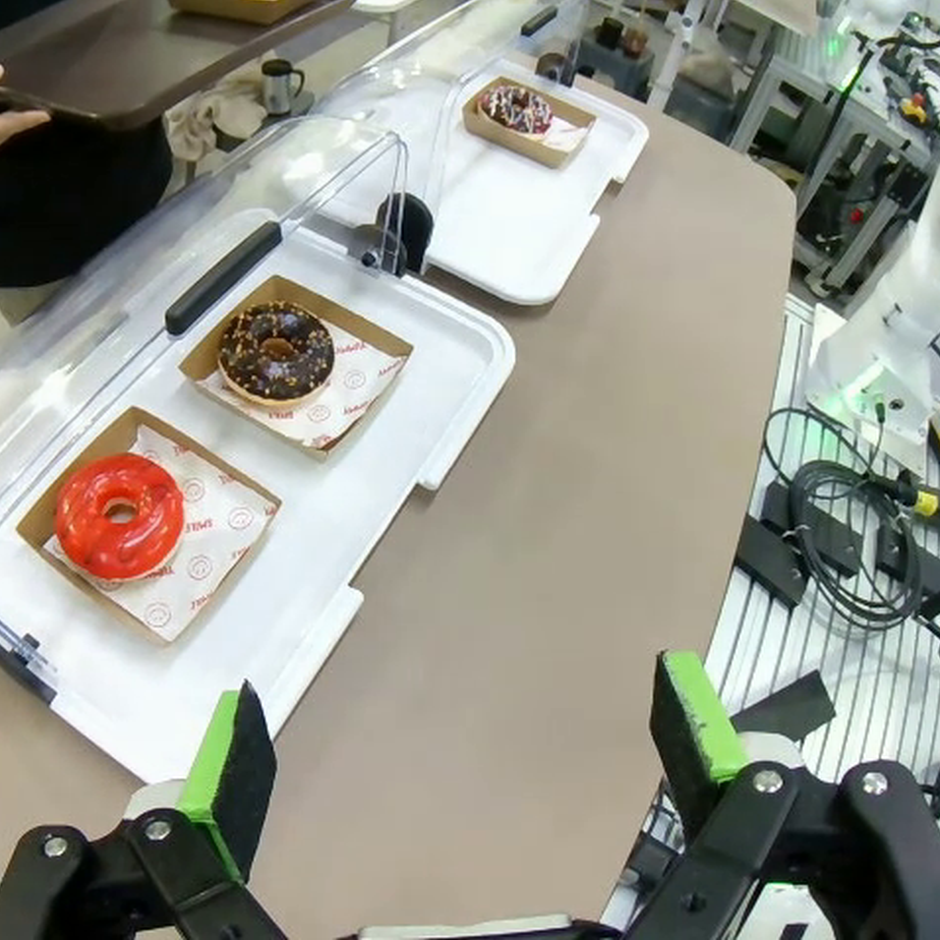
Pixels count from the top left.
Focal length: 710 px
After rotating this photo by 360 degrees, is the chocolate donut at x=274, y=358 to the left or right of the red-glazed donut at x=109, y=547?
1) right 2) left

1

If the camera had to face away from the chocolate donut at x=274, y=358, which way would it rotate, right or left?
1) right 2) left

1

